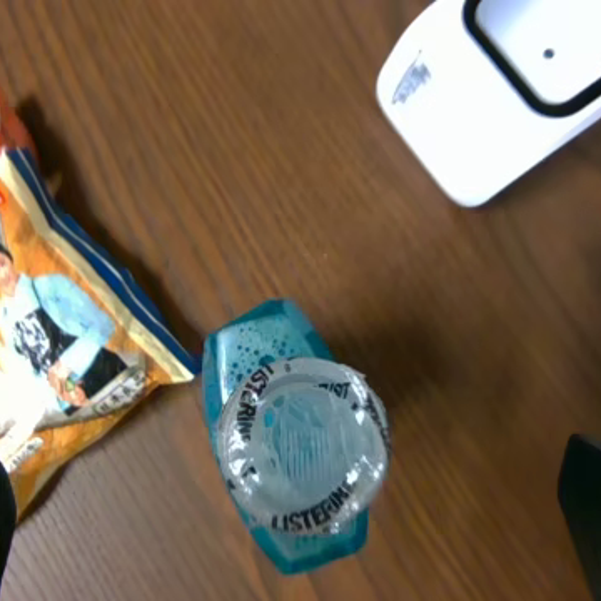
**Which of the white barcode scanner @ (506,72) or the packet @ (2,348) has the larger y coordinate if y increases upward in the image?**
The white barcode scanner.

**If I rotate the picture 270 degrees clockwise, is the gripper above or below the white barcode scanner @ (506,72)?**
Below.

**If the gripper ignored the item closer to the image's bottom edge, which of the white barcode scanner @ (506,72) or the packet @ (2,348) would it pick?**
The white barcode scanner.

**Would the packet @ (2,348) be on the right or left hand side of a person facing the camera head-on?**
Right.

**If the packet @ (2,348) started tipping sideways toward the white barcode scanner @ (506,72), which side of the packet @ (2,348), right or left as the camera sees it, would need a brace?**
Right.

